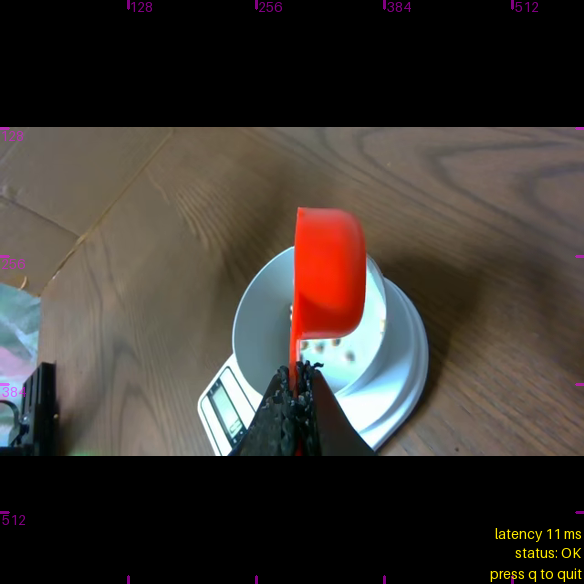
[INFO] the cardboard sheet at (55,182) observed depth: 72 cm
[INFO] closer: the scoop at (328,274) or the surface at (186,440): The scoop at (328,274)
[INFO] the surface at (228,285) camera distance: 40 cm
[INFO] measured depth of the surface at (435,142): 31 cm
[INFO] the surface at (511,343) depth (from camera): 20 cm
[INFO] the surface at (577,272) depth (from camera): 20 cm
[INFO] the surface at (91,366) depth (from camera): 50 cm
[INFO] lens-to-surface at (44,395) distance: 51 cm
